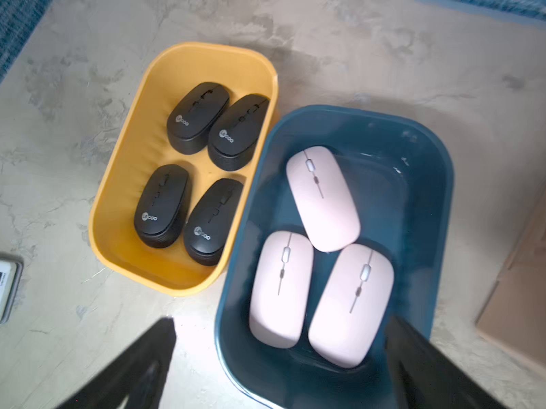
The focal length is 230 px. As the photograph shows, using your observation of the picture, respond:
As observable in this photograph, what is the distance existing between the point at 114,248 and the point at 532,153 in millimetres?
463

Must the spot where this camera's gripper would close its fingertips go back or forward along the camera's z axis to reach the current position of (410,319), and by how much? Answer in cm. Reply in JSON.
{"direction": "forward", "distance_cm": 9.3}

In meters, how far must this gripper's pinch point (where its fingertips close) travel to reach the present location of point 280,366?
0.164

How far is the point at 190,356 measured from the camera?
270mm

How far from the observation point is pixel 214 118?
0.953 feet

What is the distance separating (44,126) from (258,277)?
16.79 inches

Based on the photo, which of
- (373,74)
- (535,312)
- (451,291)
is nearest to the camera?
(535,312)

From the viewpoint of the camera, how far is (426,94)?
265 millimetres

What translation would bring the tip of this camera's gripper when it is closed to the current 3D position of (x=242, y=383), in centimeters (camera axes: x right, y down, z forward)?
(-2.8, 9.0, 9.8)

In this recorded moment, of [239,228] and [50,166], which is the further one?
[50,166]

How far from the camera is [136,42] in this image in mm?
373

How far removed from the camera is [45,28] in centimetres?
42.3

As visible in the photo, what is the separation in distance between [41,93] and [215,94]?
0.336m

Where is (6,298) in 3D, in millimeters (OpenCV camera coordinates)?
(-366, 121, 326)

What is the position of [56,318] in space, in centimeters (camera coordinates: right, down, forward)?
(-28.8, 14.1, 31.4)

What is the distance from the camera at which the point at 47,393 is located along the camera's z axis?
29.8 cm

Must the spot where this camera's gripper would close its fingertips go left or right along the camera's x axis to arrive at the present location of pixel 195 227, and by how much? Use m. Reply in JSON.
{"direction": "left", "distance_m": 0.088}

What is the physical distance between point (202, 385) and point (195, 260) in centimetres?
13.2

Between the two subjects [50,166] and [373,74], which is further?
[50,166]

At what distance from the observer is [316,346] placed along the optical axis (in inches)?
8.87

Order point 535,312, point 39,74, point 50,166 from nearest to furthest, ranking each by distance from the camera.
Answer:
point 535,312 < point 50,166 < point 39,74

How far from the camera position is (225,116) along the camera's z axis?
0.282 metres

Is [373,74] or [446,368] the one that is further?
[373,74]

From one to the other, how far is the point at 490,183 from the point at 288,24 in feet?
1.018

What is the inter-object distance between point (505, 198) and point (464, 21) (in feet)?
0.678

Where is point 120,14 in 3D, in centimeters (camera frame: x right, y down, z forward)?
(-25.5, -29.8, 39.1)

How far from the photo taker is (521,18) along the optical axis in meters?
0.261
